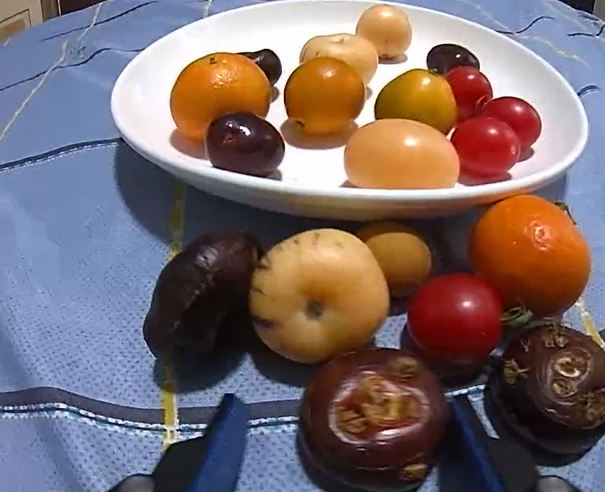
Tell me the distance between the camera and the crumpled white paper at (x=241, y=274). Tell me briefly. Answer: I can't see the crumpled white paper here.
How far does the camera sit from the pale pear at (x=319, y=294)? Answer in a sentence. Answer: From where the picture was taken, the pale pear at (x=319, y=294) is about 114 mm away.
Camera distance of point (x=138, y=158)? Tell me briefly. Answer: The scene depth at point (x=138, y=158) is 217 mm.
